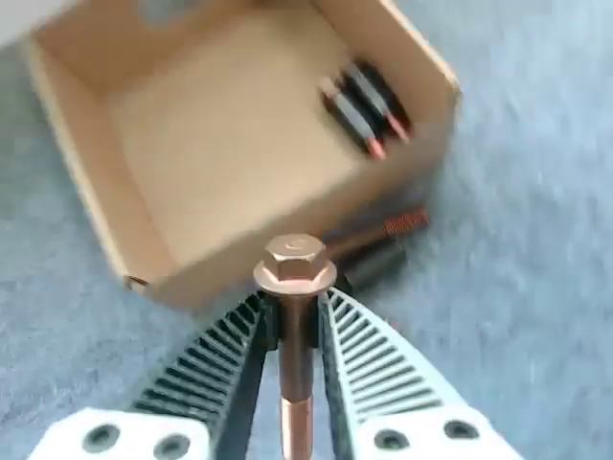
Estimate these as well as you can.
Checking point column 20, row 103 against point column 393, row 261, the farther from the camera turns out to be point column 20, row 103.
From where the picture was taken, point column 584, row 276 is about 21.8 cm away.
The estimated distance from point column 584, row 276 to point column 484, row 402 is 8.1 cm.
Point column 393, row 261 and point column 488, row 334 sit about 5.9 cm from each other.
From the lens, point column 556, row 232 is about 22.6 cm away.
